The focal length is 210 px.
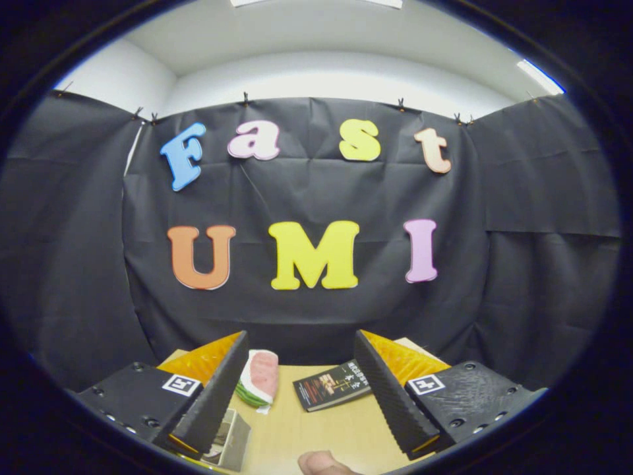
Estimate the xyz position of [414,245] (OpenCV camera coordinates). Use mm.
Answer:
(427, 36, 857)

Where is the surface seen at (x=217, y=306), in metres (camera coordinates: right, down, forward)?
(-0.423, 0.339, 0.796)

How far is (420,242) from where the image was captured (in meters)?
0.859

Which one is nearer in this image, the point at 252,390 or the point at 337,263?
the point at 252,390

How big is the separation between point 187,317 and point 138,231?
538mm

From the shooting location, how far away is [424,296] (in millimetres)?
856

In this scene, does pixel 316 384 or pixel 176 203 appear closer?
pixel 316 384

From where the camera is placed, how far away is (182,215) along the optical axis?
0.810m

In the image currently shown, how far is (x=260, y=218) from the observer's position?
0.832m

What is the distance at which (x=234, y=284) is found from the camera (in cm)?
80.9

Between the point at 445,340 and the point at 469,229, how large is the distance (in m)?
0.682

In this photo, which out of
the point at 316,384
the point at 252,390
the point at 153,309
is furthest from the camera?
the point at 153,309

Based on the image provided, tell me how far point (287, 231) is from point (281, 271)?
7.24 inches

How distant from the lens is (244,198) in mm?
836

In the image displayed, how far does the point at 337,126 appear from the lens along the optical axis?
88.0 centimetres

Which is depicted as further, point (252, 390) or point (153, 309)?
point (153, 309)

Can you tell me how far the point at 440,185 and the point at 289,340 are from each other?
1.076 meters

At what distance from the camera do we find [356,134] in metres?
0.882

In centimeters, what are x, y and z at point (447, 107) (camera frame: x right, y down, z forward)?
(88.0, -98.9, 92.5)

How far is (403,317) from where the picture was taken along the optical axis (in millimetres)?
842

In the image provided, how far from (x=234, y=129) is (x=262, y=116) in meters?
0.157

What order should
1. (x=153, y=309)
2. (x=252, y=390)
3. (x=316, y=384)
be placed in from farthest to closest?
1. (x=153, y=309)
2. (x=316, y=384)
3. (x=252, y=390)

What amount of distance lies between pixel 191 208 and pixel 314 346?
0.880 meters
